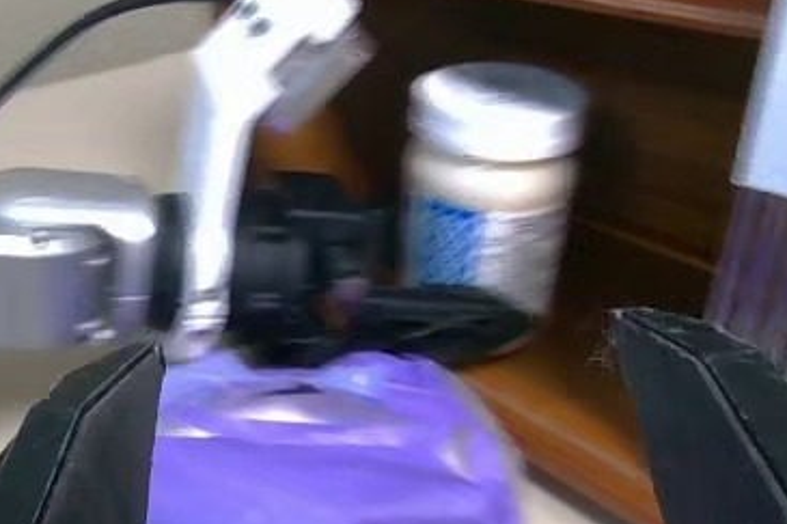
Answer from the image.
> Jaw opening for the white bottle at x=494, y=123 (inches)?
1.9
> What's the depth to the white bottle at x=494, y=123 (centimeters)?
23.5
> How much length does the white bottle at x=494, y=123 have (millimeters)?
68
